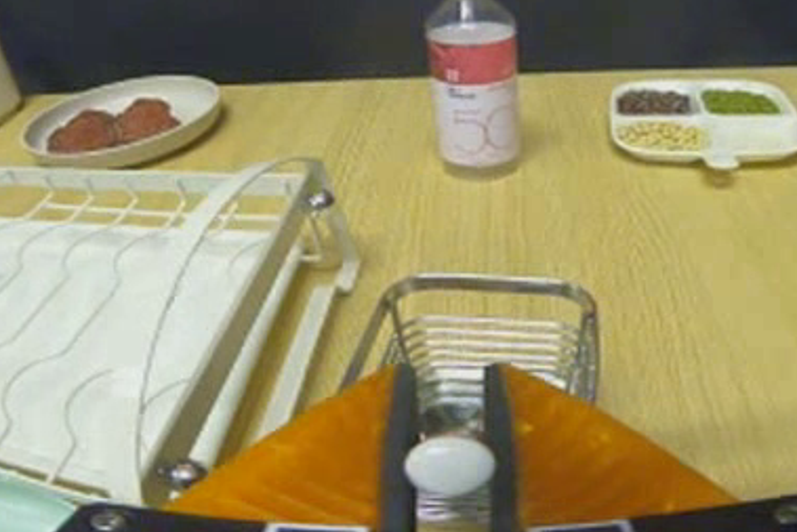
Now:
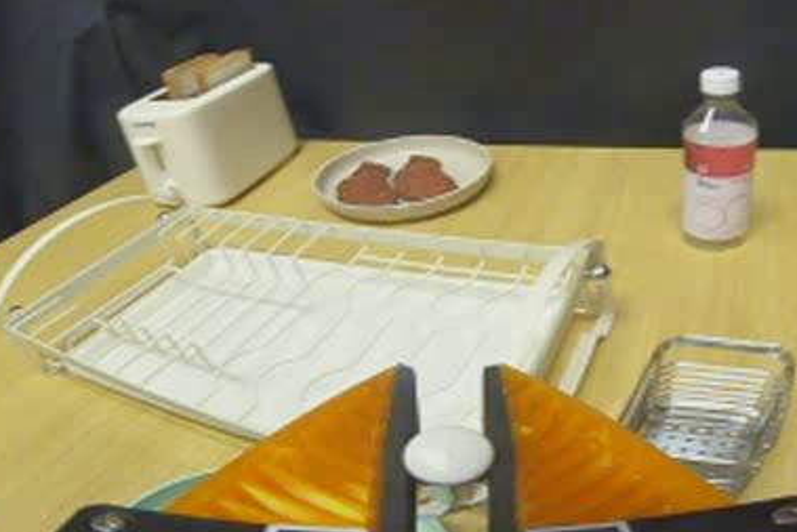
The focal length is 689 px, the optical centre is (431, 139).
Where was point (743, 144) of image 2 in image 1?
[497, 42]
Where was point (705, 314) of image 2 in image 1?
[478, 253]
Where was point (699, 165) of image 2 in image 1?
[448, 70]
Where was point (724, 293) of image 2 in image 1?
[499, 228]
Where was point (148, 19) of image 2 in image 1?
out of view
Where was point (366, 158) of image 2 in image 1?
[86, 105]
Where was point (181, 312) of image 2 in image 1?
out of view
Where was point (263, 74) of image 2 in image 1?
out of view
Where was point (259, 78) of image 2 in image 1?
out of view
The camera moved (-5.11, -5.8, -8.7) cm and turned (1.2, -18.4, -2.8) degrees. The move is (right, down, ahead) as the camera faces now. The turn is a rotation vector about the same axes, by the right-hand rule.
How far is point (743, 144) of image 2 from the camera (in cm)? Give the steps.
Same point in image 1: (497, 42)
Lens distortion: too large to triangulate
Depth ~ 49.8 cm
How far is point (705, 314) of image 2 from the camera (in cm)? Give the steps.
Same point in image 1: (478, 253)
Lens distortion: too large to triangulate
Depth ~ 46.5 cm
